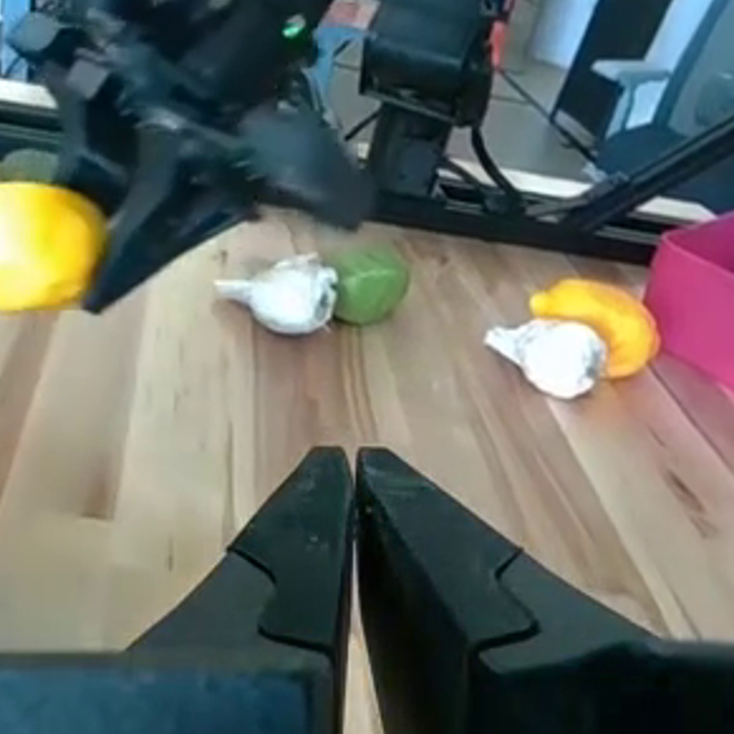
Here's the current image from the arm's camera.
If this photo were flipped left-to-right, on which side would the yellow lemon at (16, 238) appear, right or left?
right

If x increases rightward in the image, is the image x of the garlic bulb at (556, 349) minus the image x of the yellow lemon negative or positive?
positive

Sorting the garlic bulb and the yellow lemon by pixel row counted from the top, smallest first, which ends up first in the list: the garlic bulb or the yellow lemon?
the yellow lemon

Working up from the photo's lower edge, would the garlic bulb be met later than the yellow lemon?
no

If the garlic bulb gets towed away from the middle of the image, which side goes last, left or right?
left

